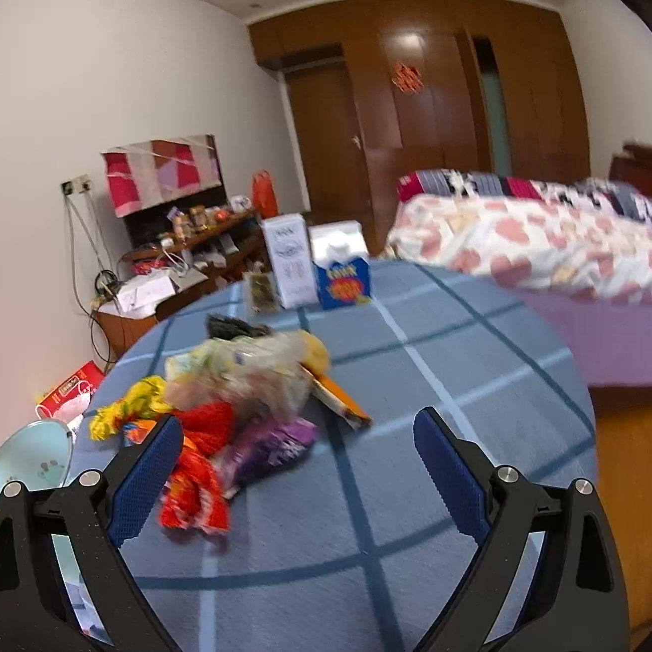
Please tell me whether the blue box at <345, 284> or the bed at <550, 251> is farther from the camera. The bed.
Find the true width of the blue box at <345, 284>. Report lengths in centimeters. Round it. Approximately 8cm.
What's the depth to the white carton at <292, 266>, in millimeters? Approximately 430mm.
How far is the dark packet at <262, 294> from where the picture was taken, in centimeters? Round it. Approximately 49cm.
